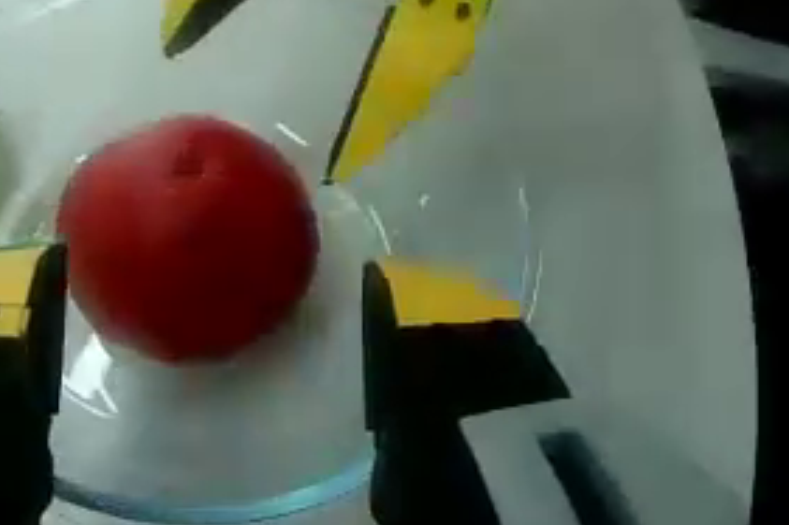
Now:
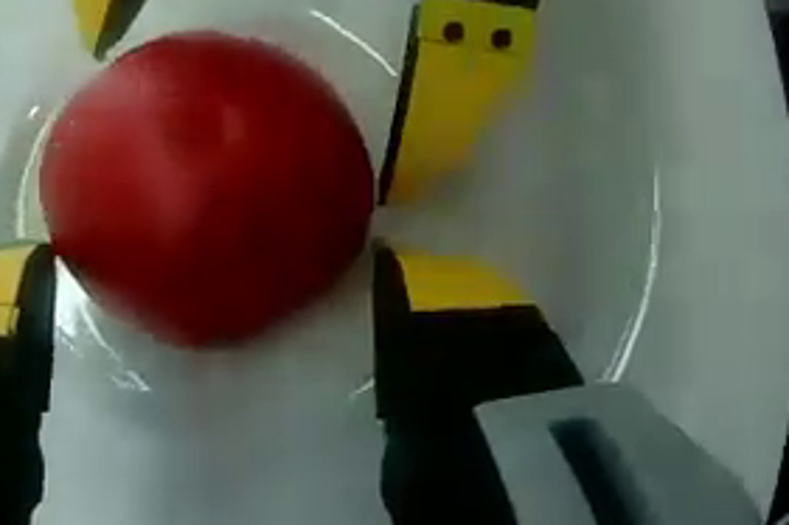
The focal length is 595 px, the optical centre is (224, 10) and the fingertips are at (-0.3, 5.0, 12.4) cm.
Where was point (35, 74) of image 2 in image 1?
[70, 148]
